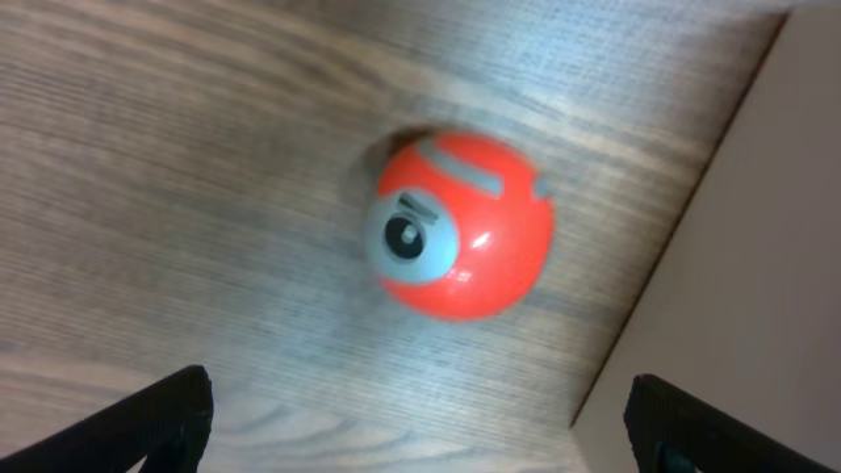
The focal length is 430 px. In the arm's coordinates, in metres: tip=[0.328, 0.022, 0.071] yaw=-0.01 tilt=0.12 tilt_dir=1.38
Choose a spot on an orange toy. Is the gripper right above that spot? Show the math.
Orange toy: at (460, 216)
Going straight down, the gripper lands at: (416, 317)
Gap right in the image ≈ 0.011 m
Gap up in the image ≈ 0.032 m
Image right, in the arm's axes = (cos(yaw), sin(yaw)) = (cos(-0.01), sin(-0.01)) = (1.000, -0.010)
Image up, in the arm's axes = (-sin(yaw), cos(yaw)) = (0.010, 1.000)
Move = gap right × image right + gap up × image up = 0.011 × (1.000, -0.010) + 0.032 × (0.010, 1.000) = (0.011, 0.032) m
Goal = tip + move = (0.328, 0.022) + (0.011, 0.032) = (0.339, 0.054) m
Length of the move = √(0.011² + 0.032²) = 0.034 m
Lined up (within 0.02 m)? 0.034 ≥ 0.02, so no
